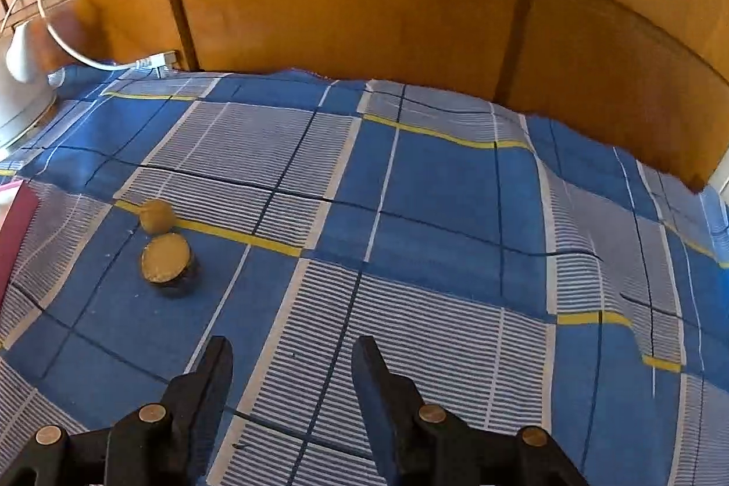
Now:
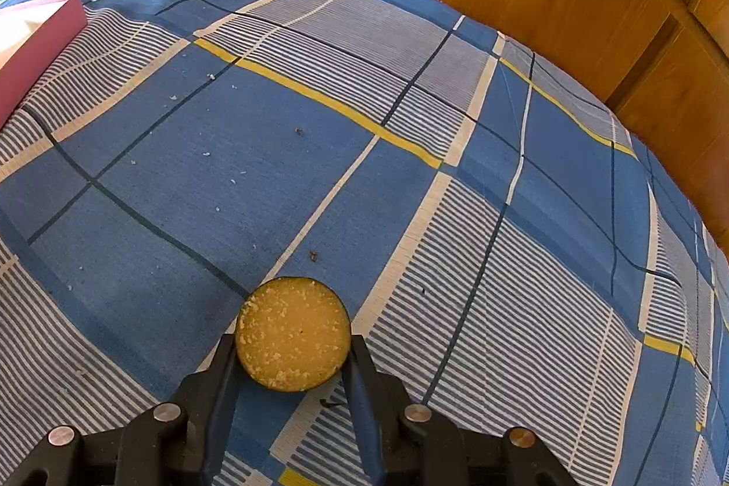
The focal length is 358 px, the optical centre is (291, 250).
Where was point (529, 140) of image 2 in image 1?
[392, 189]
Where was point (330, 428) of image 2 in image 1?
[243, 462]
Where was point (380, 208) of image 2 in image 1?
[255, 303]
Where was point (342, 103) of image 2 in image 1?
[221, 228]
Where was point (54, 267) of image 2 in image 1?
[61, 391]
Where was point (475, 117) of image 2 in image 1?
[331, 197]
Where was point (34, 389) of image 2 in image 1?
hidden
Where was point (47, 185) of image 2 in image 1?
[44, 339]
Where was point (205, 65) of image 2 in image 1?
[125, 223]
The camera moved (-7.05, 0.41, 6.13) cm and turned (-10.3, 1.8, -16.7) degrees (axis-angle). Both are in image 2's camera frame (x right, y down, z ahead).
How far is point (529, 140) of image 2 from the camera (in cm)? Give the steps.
Same point in image 1: (392, 189)
Lens distortion: too large to triangulate
Depth ≈ 18.6 cm
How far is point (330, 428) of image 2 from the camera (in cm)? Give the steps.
Same point in image 1: (243, 462)
Lens distortion: too large to triangulate
Depth ≈ 11.4 cm
